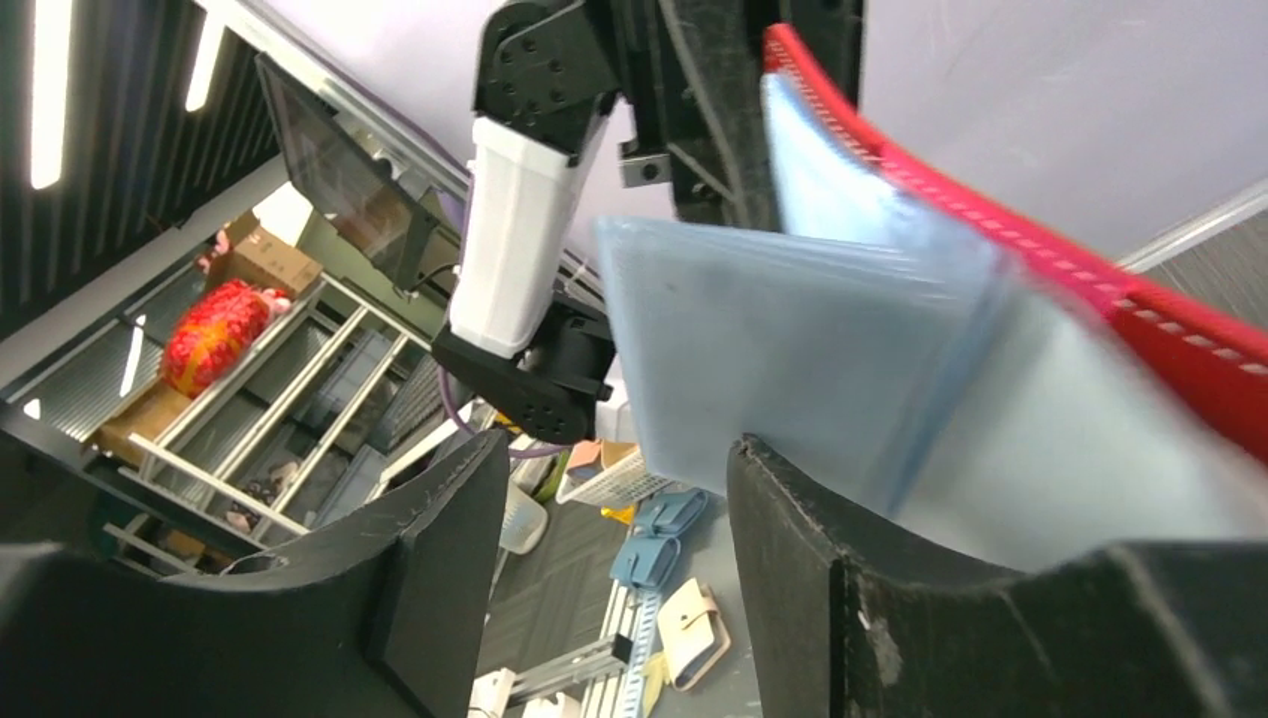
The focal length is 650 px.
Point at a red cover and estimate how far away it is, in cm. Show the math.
Pixel: (222, 325)
Edge pixels: (170, 384), (252, 289)
Size in the image = √((252 − 170)² + (384 − 289)²) = 125 px
Physical size ≈ 68.4 cm
Depth = focal length × physical size / size in the image = 650 × 68.4 / 125 = 355.7 cm
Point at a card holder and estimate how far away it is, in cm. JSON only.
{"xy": [693, 634], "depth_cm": 68.6}
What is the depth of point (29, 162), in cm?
268.3
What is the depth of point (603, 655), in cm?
81.0
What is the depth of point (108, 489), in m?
3.325
